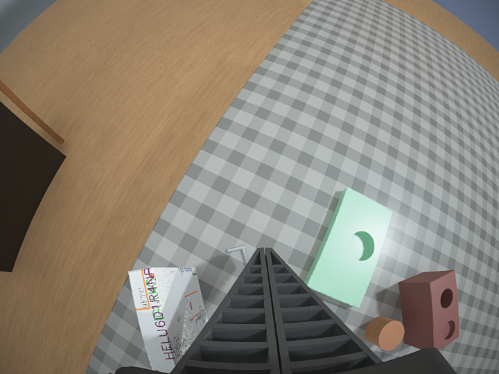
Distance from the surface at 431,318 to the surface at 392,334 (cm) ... 3.6
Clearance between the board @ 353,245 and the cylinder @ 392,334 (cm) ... 2.6
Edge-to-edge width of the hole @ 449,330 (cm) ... 1.8
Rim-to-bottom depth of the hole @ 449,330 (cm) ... 0.5
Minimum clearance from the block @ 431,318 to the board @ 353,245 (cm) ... 3.9
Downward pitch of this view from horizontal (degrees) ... 71
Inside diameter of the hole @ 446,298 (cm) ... 1.8
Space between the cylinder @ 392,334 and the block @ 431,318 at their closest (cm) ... 1.7
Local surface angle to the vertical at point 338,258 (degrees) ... 90
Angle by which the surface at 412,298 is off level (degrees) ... 90
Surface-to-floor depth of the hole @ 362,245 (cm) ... 1.1
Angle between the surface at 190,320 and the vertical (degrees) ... 0
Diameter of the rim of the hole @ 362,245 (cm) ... 2.7
